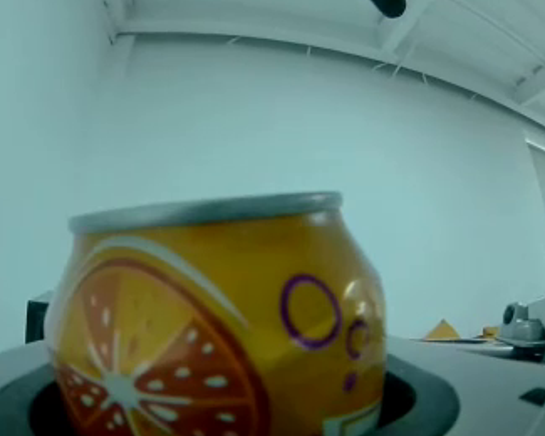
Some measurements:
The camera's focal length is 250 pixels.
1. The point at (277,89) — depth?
156.1 cm
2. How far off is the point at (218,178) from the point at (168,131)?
41.9 cm
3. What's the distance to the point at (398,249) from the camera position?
158.1 cm
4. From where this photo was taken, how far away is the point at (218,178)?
136.9 cm
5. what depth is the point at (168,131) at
133.8 cm
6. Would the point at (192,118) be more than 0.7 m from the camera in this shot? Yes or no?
Yes
